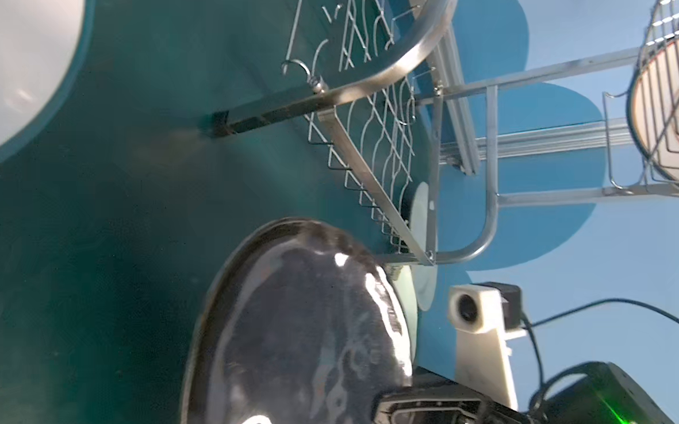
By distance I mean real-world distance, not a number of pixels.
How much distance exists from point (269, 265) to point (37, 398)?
11.2 cm

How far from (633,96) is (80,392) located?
1.640 ft

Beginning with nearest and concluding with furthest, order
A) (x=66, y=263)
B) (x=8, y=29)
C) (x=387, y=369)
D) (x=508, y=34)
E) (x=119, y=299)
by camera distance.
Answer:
1. (x=8, y=29)
2. (x=66, y=263)
3. (x=119, y=299)
4. (x=387, y=369)
5. (x=508, y=34)

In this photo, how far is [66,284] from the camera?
16.0 centimetres

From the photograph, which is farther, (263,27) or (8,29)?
(263,27)

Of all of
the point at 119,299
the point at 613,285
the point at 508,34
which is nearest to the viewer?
the point at 119,299

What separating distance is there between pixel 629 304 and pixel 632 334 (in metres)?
0.05

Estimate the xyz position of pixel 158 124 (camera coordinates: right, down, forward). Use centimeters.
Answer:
(-10.4, -4.6, 20.9)

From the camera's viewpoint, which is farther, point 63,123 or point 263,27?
point 263,27

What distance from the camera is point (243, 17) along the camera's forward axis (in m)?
0.28

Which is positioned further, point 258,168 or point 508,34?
point 508,34

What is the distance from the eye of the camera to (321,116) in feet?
0.75

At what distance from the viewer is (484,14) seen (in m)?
0.59

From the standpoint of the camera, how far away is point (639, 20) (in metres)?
0.62

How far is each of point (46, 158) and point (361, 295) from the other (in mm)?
182

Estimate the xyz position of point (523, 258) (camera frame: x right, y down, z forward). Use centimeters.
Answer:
(35.4, 9.0, 81.2)

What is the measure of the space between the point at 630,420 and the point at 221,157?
1.061 ft

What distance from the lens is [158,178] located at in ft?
0.68

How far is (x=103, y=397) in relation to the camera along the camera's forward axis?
0.17 m

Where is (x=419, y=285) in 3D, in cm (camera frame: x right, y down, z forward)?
(14.1, 13.1, 73.4)

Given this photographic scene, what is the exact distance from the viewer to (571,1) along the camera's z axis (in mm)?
588

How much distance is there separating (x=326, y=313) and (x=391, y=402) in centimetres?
8.2

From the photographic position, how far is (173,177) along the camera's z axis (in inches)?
8.58
